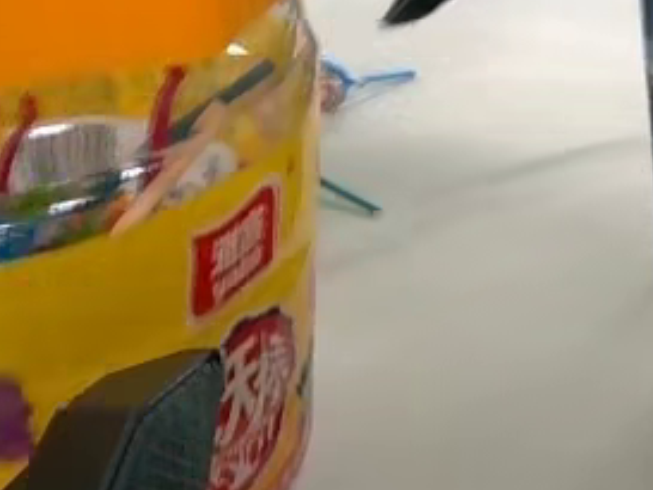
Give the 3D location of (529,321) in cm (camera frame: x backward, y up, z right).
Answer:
(-37.6, -3.1, 8.2)

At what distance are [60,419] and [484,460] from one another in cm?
24.2

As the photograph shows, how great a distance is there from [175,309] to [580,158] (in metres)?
0.402

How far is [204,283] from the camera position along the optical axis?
134 mm

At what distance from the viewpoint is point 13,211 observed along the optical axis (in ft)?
0.362

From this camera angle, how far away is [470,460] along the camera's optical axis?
30.8 centimetres

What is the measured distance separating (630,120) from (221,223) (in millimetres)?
456

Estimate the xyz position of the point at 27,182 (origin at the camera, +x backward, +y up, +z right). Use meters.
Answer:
(-0.110, 0.007, -0.033)

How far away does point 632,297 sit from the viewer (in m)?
0.394

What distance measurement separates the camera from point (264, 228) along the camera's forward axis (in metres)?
0.144

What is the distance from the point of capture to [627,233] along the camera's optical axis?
1.433 ft

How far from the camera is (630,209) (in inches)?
17.96

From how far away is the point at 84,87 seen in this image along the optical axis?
0.109m

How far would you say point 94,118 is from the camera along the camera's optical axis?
111mm

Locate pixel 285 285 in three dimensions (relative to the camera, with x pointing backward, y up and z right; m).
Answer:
(-0.156, -0.007, -0.006)
